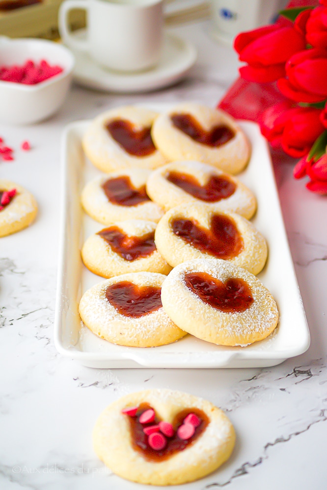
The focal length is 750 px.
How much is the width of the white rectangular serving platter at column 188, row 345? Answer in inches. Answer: Maybe 5.7 in.
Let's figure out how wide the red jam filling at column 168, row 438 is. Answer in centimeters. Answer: 3.9 cm
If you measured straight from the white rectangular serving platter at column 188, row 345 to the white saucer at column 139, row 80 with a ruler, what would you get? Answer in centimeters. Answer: 30.6 cm or so.
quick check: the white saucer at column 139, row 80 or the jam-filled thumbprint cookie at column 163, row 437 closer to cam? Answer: The jam-filled thumbprint cookie, by the look of it.
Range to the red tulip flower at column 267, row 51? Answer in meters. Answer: I'd say 0.493 m.
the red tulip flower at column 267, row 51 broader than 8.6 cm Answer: no
